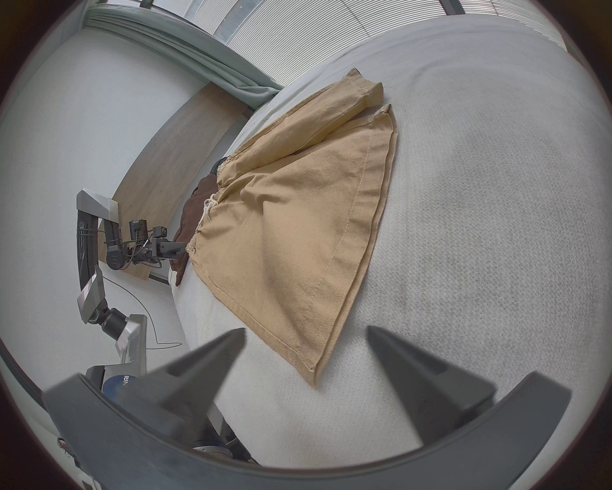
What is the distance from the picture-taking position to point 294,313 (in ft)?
0.363

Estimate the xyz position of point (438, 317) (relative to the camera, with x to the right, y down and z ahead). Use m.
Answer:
(0.061, 0.033, 0.060)

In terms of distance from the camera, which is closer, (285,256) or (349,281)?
(349,281)

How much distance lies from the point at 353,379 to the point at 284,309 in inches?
2.72

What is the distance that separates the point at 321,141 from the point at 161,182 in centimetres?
106.6

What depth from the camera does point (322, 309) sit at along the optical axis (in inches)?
3.82

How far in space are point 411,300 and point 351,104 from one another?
194 millimetres

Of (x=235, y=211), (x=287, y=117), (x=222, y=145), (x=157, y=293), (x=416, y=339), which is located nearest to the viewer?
(x=416, y=339)

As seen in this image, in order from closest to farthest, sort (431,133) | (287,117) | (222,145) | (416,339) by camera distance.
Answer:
(416,339) → (431,133) → (287,117) → (222,145)

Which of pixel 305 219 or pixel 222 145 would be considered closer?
pixel 305 219

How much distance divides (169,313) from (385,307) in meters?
1.268

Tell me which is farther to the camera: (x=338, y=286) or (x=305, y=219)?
(x=305, y=219)

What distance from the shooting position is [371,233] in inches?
3.97

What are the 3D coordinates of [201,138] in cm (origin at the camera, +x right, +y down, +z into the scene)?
(-71.1, -72.9, 89.4)

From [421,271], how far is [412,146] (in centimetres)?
9.6

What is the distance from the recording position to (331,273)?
10.5 cm

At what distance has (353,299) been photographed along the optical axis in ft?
0.297

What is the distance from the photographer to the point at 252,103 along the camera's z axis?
1.014 metres

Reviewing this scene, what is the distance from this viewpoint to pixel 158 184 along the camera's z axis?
0.736m

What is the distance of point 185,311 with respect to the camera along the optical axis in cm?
32.4

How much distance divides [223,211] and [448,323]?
0.369 meters

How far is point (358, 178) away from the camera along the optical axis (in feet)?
0.397

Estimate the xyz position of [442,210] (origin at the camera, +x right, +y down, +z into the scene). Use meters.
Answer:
(0.077, -0.020, 0.075)
